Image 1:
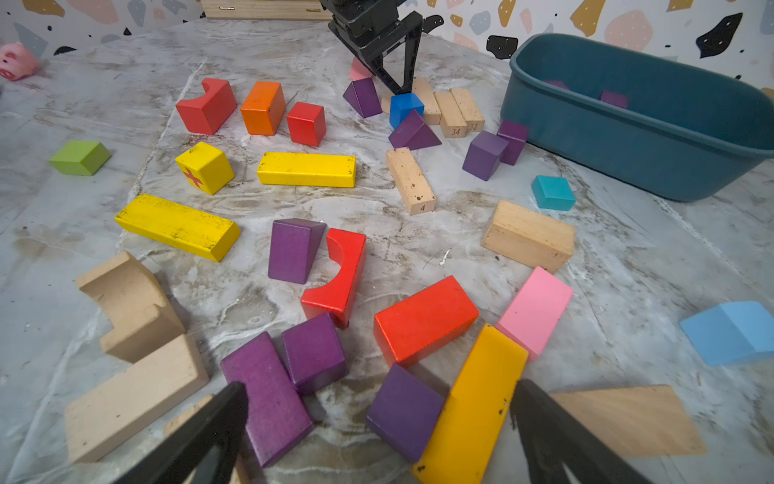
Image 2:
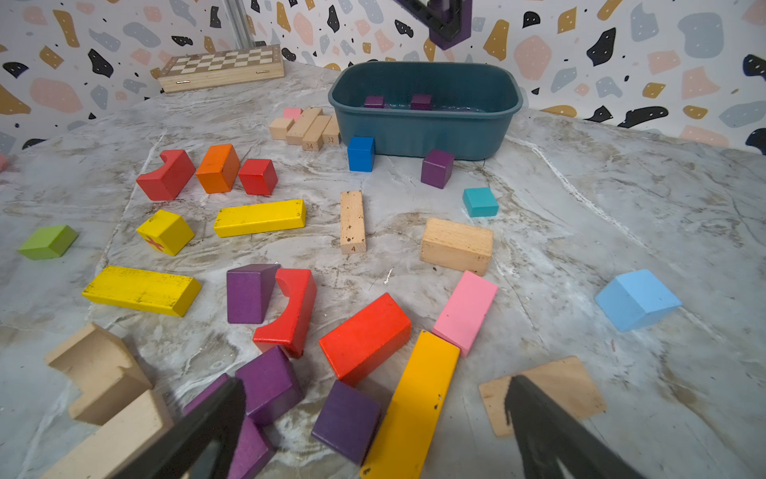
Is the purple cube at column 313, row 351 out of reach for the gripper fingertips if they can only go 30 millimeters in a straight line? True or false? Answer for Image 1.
True.
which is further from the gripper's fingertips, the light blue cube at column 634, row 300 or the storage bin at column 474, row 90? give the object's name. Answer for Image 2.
The storage bin.
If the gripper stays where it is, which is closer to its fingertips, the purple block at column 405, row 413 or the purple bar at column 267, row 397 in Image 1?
The purple block.
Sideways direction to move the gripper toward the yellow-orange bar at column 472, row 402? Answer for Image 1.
Right.
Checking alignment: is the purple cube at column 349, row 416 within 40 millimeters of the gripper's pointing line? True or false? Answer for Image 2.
False.
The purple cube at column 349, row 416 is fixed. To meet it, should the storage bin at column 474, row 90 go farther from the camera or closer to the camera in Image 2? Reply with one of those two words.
Closer.
